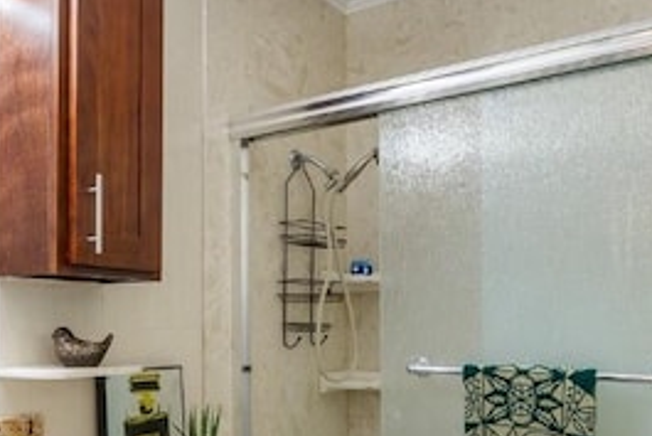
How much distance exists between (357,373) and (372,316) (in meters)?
0.22

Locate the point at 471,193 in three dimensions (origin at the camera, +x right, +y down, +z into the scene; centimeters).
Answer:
(36, -5, 192)

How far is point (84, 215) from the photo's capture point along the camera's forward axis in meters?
1.37

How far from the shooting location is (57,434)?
147cm

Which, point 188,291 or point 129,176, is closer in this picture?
point 129,176

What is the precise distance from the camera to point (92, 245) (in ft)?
4.51

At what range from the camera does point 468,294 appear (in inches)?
74.2

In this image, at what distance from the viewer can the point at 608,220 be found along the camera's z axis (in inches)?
69.2

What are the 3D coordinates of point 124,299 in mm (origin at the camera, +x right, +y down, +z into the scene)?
(-533, 212, 1727)

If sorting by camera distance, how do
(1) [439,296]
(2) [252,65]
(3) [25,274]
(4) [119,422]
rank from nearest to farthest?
(3) [25,274], (4) [119,422], (1) [439,296], (2) [252,65]

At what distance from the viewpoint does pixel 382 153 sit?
6.73 ft

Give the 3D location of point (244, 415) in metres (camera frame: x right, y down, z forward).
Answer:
(-0.26, 0.63, 2.10)

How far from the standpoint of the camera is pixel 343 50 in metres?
2.97

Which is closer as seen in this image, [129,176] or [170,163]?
[129,176]

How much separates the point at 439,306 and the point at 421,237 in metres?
0.20

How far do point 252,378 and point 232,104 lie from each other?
877mm

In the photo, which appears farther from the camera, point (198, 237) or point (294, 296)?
point (294, 296)

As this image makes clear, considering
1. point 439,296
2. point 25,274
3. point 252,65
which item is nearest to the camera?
point 25,274

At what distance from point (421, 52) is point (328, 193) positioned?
2.10 ft

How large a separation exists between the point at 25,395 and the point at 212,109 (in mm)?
1078

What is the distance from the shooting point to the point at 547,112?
1833mm

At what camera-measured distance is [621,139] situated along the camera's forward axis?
176cm

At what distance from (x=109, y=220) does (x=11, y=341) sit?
35cm
